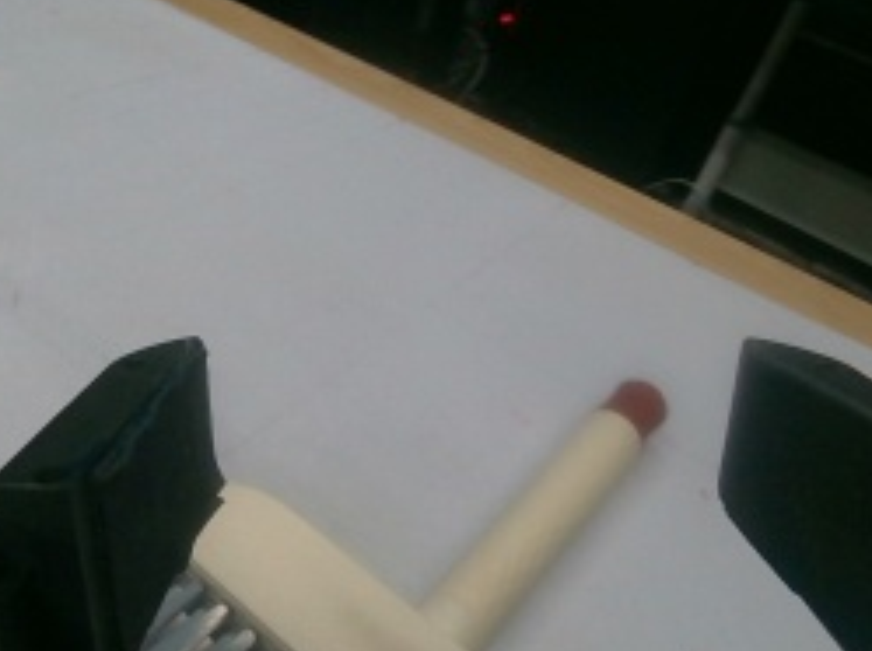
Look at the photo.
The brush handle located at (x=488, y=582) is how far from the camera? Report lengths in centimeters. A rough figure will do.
23 centimeters

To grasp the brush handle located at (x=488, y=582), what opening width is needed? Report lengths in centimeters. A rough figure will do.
2 centimeters

